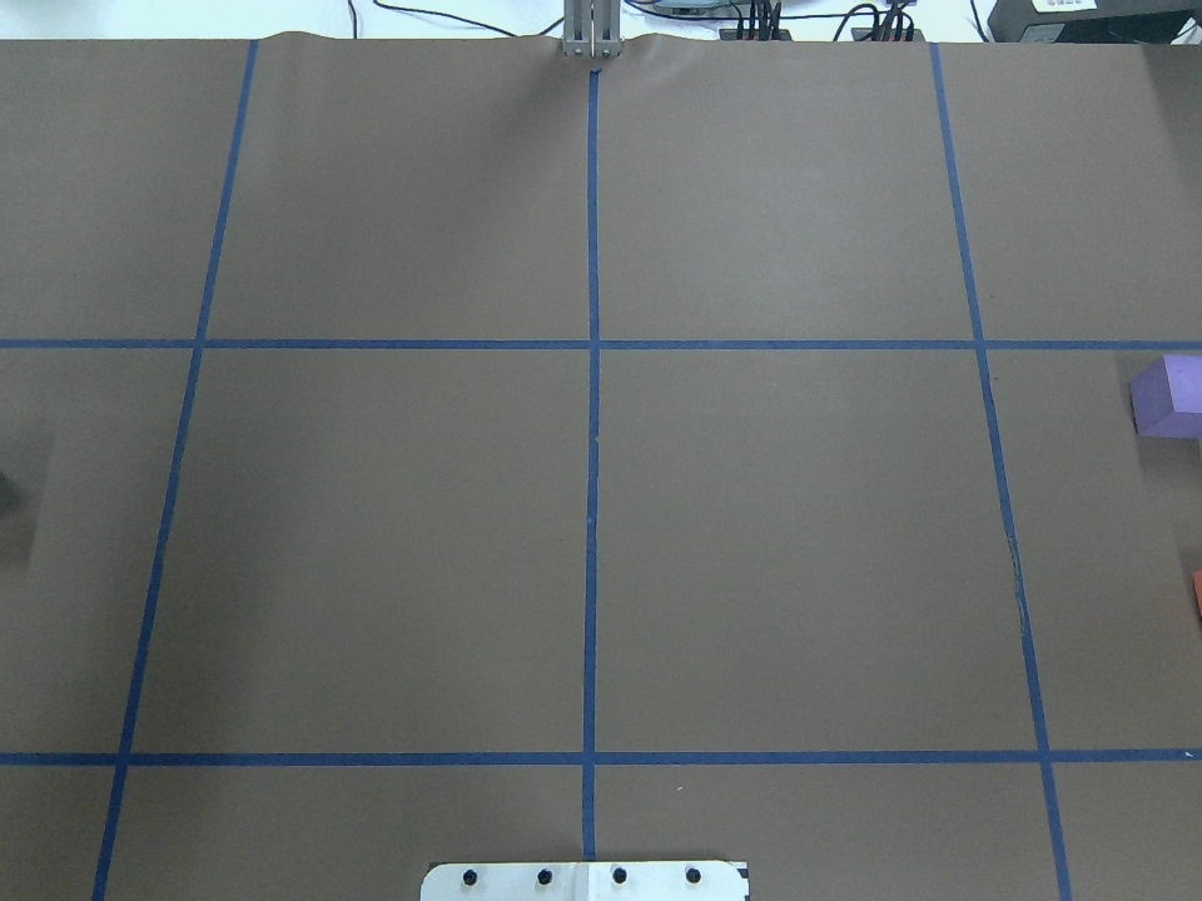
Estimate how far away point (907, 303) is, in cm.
92.8
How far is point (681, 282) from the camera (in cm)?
93.1
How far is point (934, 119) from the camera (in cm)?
101.0
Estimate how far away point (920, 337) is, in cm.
90.7
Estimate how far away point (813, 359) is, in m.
0.898
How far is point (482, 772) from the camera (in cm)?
75.3
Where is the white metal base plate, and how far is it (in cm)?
(592, 881), 70.5 cm
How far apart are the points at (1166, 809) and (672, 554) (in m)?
0.478
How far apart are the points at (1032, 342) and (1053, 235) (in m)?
0.139
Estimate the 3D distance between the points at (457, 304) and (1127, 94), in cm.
82.3
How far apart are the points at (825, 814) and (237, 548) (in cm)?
58.6
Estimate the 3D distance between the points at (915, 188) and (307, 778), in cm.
86.7
